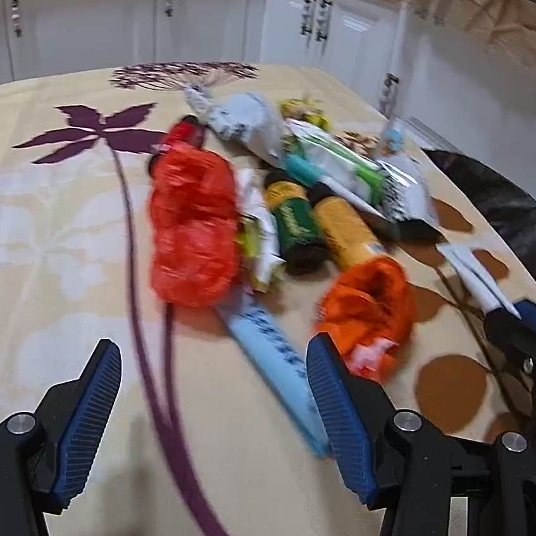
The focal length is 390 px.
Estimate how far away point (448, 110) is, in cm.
57.1
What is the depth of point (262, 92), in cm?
37.0
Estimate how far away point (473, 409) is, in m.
0.135
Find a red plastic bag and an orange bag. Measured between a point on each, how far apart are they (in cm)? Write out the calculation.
Red plastic bag: at (192, 205), depth ≈ 17.4 cm
Orange bag: at (367, 311), depth ≈ 13.9 cm
Gap across the image ≈ 8.1 cm
Depth gap = 17.4 - 13.9 = 3.5 cm
Total distance = sqrt(gap across the image^2 + depth gap^2) = sqrt(8.1^2 + 3.5^2) = 8.8 cm
